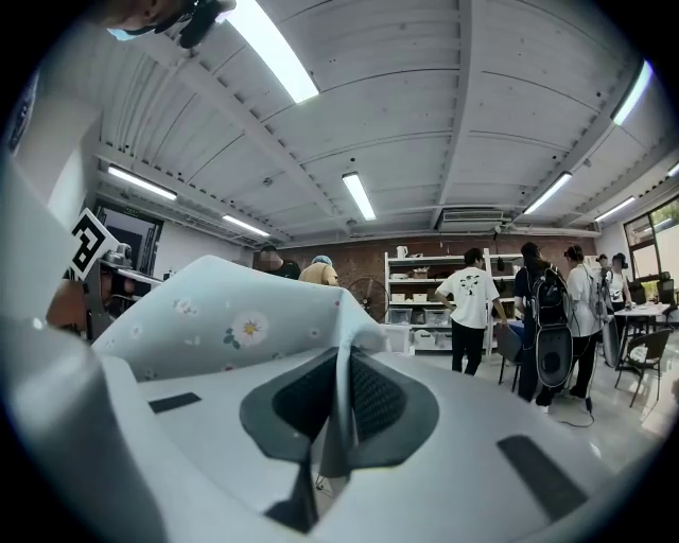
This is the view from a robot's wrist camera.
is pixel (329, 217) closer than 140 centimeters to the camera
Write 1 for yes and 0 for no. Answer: 0
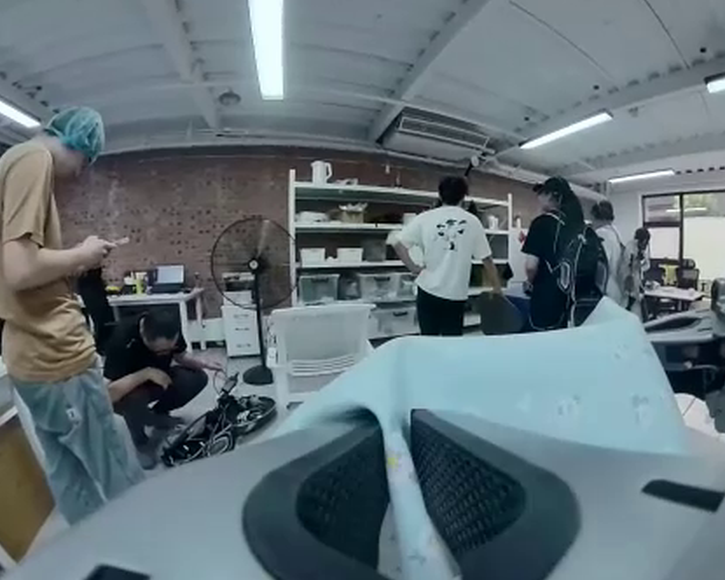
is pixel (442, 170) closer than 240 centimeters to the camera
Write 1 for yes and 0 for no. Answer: 0
